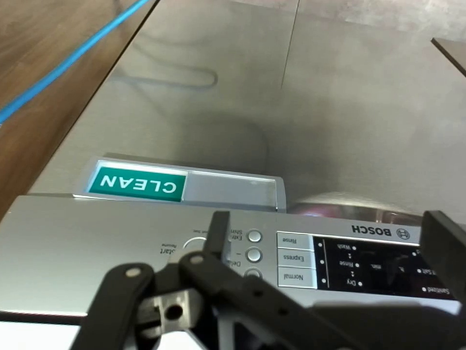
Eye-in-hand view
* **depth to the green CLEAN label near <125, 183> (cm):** 30.6
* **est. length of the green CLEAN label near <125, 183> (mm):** 75
